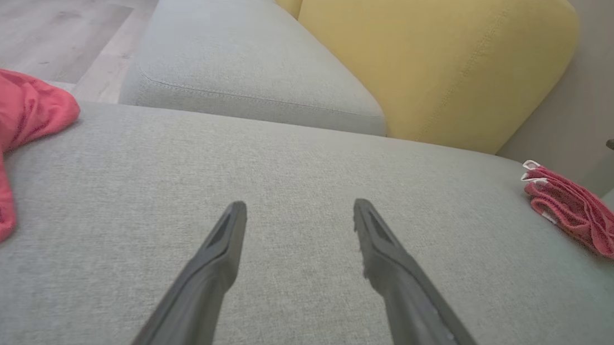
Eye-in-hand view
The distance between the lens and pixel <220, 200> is 21.9 cm.
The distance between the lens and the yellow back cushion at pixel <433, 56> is 60.7 cm.
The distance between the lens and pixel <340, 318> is 17.3 cm.
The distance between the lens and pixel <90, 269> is 14.9 cm.
